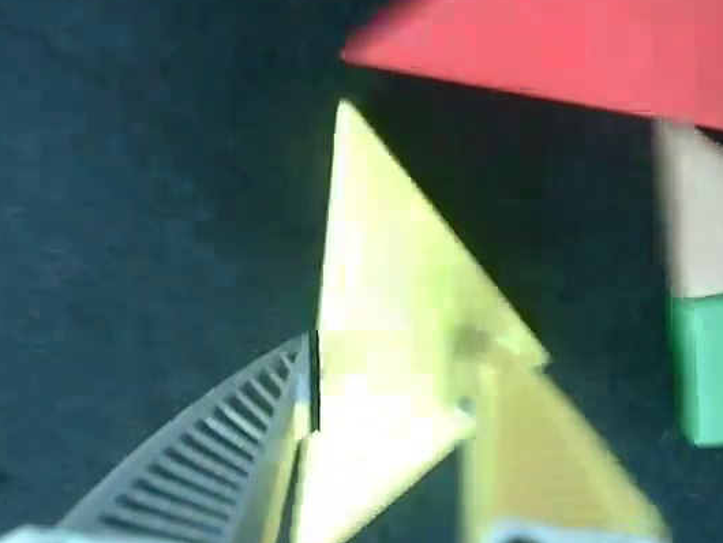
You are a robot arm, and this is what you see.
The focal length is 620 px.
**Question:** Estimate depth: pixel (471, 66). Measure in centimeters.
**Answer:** It's 10.6 cm away.

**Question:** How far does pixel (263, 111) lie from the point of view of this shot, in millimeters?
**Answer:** Close to 134 mm.

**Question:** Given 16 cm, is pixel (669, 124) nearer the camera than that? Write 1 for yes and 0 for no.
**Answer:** 1

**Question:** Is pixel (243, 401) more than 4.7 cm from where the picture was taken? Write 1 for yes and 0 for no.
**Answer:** 1

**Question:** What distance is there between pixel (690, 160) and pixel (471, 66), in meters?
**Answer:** They're about 0.042 m apart.

